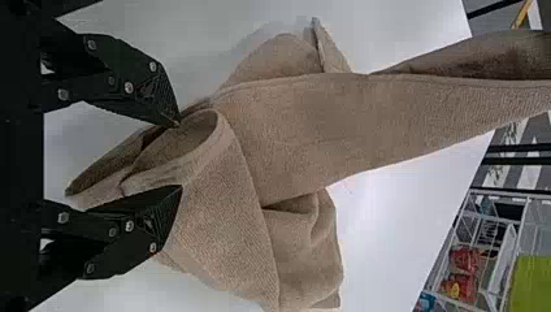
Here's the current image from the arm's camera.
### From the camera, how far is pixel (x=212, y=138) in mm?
219mm.

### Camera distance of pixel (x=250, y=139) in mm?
274mm.

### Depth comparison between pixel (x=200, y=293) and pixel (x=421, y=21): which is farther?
Pixel (x=421, y=21).

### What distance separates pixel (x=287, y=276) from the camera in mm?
293mm.

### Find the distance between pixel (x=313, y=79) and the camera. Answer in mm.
270mm.

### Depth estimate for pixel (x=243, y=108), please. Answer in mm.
269mm.

